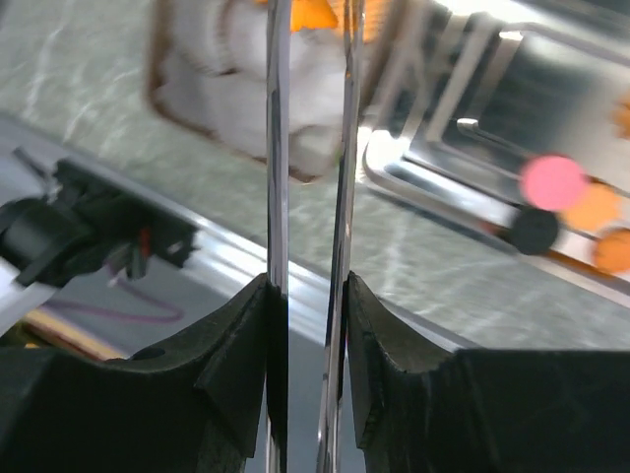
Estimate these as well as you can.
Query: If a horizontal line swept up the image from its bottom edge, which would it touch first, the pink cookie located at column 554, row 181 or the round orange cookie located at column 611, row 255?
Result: the round orange cookie
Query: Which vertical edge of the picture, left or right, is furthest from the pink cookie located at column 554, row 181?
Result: left
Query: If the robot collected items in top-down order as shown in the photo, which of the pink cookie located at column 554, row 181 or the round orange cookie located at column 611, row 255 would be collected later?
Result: the round orange cookie
